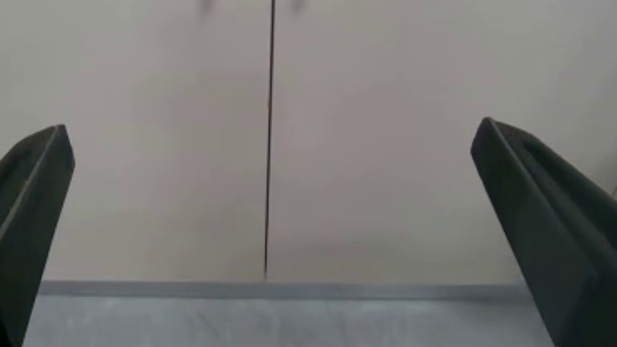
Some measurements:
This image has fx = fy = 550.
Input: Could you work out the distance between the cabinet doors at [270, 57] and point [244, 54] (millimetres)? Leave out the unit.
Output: 26
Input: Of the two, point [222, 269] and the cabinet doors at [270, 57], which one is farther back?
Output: point [222, 269]
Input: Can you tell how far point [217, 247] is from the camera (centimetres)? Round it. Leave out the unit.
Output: 71
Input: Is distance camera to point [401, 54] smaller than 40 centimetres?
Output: Nope.
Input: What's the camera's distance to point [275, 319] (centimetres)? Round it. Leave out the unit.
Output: 87
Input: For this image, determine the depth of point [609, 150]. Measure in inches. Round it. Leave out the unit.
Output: 26
